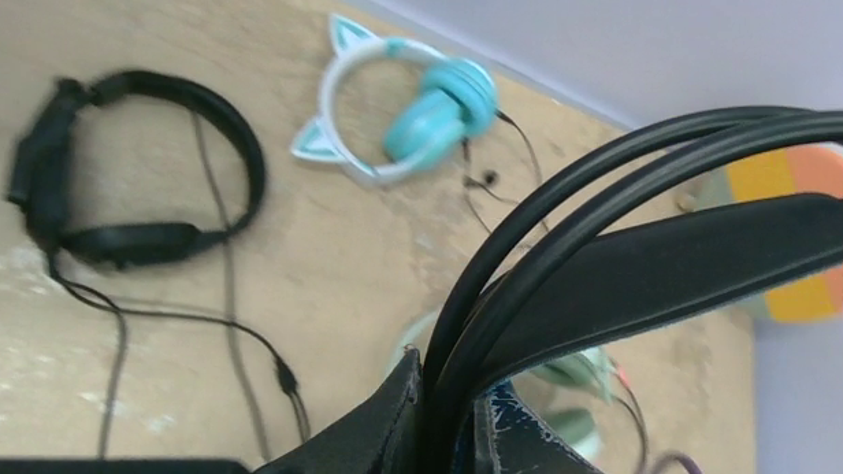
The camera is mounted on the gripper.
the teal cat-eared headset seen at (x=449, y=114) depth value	60.0 cm
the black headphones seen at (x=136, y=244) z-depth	43.2 cm
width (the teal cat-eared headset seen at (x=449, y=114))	15.6 cm
